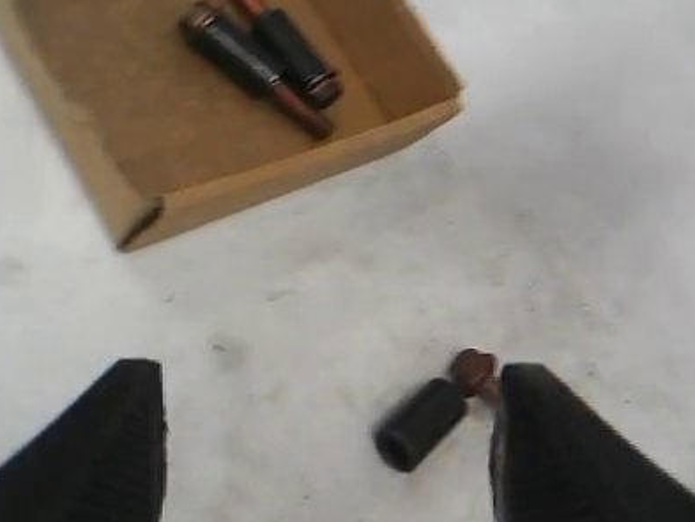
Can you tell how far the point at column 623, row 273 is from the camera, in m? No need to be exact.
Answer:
~0.42 metres
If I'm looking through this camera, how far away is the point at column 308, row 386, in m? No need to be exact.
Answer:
~0.31 metres
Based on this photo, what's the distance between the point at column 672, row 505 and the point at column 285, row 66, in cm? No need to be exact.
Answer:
~29 centimetres
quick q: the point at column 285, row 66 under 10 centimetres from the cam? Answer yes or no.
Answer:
no
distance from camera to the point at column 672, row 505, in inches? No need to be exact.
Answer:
~3 inches
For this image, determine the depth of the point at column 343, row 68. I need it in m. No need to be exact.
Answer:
~0.38 metres
